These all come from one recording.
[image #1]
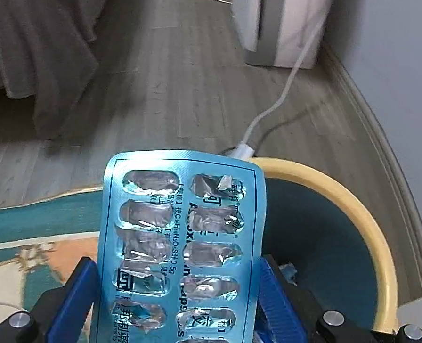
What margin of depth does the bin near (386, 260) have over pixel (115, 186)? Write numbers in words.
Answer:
One hundred thirty-three millimetres
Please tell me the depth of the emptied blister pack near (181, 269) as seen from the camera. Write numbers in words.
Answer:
One hundred four millimetres
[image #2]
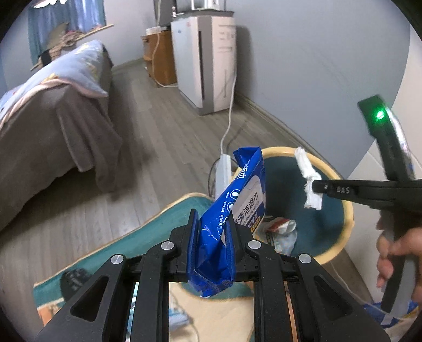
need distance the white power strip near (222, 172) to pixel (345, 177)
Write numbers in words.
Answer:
Five hundred one millimetres
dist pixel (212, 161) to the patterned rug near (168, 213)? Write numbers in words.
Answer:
Four hundred thirty-two millimetres
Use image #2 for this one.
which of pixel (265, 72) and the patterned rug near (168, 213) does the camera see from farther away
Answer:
Pixel (265, 72)
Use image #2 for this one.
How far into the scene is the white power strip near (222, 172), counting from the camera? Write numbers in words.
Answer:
Five hundred seventy-three millimetres
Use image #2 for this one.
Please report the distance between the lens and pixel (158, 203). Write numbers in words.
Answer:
Five hundred sixty-nine millimetres
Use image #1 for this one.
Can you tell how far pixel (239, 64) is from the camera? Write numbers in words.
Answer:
Eight hundred eighty-one millimetres
